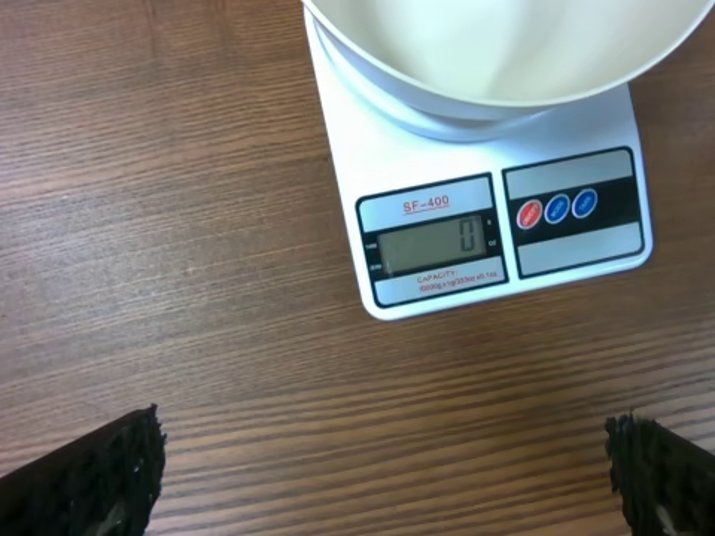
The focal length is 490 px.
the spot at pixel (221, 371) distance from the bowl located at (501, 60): 8.1 in
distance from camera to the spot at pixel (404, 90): 6.4 in
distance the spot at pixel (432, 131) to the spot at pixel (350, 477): 7.1 in
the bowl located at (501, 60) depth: 8.4 in
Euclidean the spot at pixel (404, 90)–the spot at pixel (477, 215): 3.5 in
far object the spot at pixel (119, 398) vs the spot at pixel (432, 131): the spot at pixel (119, 398)
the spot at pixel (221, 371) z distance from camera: 10.1 in
